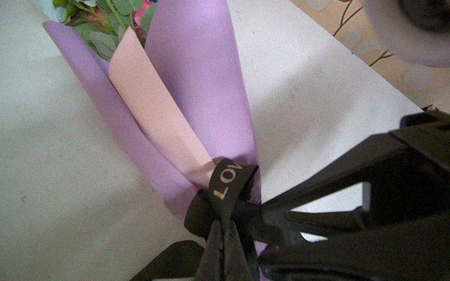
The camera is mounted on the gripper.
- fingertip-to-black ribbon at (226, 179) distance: 2.9 cm.
